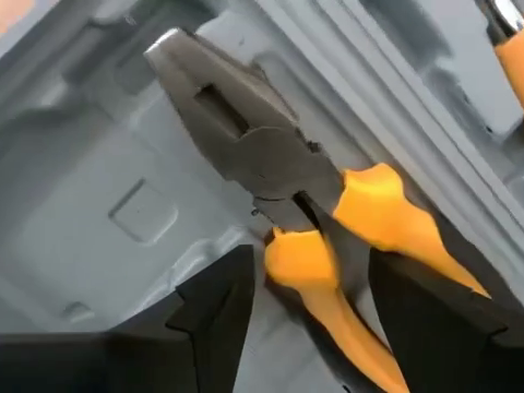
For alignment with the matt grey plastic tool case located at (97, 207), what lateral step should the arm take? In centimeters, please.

left by 6.5 cm

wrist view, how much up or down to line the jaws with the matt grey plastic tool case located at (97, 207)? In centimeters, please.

up by 1.8 cm

